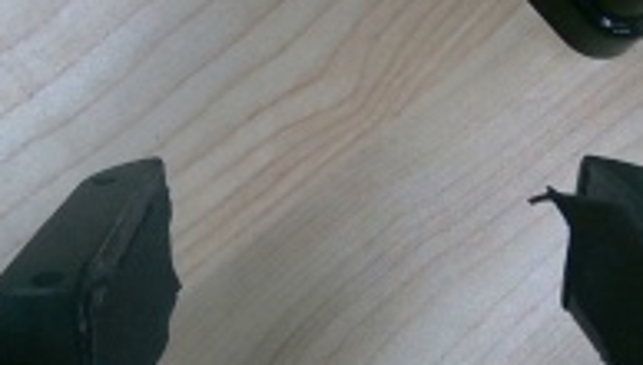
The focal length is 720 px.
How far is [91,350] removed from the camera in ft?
0.245

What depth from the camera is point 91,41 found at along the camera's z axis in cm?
16.6

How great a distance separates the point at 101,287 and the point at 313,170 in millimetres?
93

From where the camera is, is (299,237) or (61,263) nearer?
(61,263)

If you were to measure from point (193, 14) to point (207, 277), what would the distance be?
0.061 m

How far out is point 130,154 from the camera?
0.532ft

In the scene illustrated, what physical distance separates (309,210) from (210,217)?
2.3 centimetres

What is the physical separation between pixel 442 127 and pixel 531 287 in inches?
1.70

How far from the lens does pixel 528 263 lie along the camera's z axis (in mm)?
170

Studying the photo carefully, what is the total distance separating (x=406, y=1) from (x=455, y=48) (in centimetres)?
1.7

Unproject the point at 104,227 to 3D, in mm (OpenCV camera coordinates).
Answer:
(-26, 5, 87)

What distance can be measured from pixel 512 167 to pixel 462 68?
1.07 inches

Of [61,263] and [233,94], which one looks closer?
[61,263]

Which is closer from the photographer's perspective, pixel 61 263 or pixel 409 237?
pixel 61 263

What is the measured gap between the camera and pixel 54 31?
0.542 ft

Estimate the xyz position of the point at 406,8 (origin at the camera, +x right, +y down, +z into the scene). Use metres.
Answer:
(0.021, -0.042, 0.178)

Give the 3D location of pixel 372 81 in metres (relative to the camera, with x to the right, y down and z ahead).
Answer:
(0.012, -0.024, 0.173)

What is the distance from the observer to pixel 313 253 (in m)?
0.163

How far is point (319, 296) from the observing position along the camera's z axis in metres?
0.162

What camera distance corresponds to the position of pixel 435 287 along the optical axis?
0.166 meters

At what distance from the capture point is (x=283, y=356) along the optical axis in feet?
0.518
